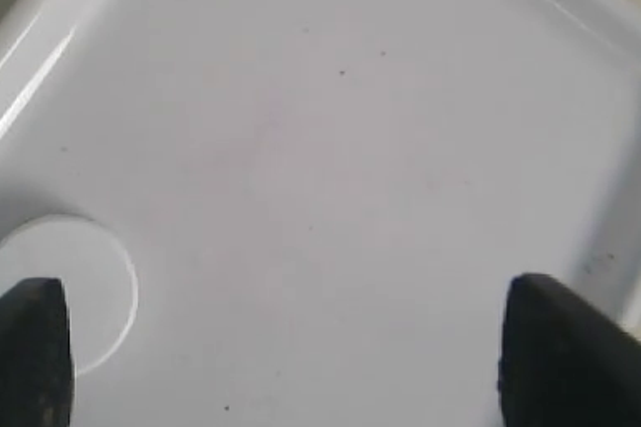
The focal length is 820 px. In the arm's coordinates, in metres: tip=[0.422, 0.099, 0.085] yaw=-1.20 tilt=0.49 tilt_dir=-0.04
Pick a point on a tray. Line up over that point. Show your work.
Tray: at (339, 100)
Spot straight below the gripper: (197, 265)
Gap right in the image ≈ 0.041 m
Gap up in the image ≈ 0.047 m
Image right, in the arm's axes = (cos(yaw), sin(yaw)) = (cos(-1.20), sin(-1.20)) = (0.362, -0.932)
Image up, in the arm's axes = (-sin(yaw), cos(yaw)) = (0.932, 0.362)
Move = gap right × image right + gap up × image up = 0.041 × (0.362, -0.932) + 0.047 × (0.932, 0.362) = (0.059, -0.021) m
Goal = tip + move = (0.422, 0.099) + (0.059, -0.021) = (0.481, 0.078) m
Distance to move = √(0.059² + (-0.021)²) = 0.063 m
Lined up before moving (within 0.02 m)? 0.063 ≥ 0.02, so no
